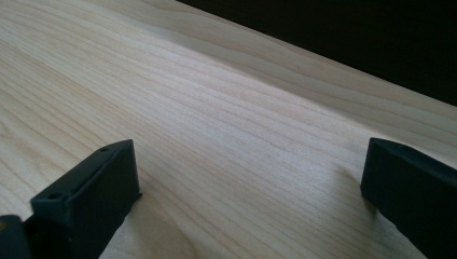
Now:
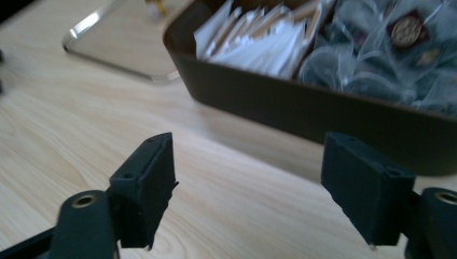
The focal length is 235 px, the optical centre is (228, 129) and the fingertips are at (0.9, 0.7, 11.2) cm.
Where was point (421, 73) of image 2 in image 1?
out of view
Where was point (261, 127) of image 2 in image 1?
[253, 33]
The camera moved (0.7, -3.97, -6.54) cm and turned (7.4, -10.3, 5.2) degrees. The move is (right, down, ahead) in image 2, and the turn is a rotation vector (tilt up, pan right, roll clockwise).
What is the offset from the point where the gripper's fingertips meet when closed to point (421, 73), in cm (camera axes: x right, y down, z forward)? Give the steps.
In image 1: out of view, so can't triangulate
Depth ≈ 14.6 cm
Right of the camera ≈ 12.2 cm
Down from the camera ≈ -3.5 cm
From the fingertips = (right, down, depth) - fingertips = (12.2, -3.5, 14.6) - (0.9, 0.7, 11.2) = (11.3, -4.2, 3.4) cm
If I closed now, would that point be between the fingertips? no
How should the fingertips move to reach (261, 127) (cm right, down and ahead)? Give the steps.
In image 1: (253, 33)
Lens distortion: small
With the camera's turn undone = (253, 33) rotated by (-7.4, 10.3, -5.2) degrees = (287, 61)
Shift in y = 61 - 127 = -66 px
Pixels from centre = 61 - 129 = -68 px
Depth = (focal length * move down - pixels from centre * move ahead) / shift = (235 * (-3.97) - (-68) * (-6.54)) / (-66) = (-932.95 - 444.72) / (-66) = -1377.67 / (-66) = 20.9 cm
Right of the camera = (x - centre x) * depth / focal length = (261 - 228) * 20.9 / 235 = 2.9 cm
Down from the camera = (y - centre y) * depth / focal length = (127 - 129) * 20.9 / 235 = -0.2 cm
From the fingertips = (right, down, depth) - fingertips = (2.9, -0.2, 20.9) - (0.9, 0.7, 11.2) = (2.0, -0.9, 9.7) cm
If I closed now, would that point be between the fingertips? no
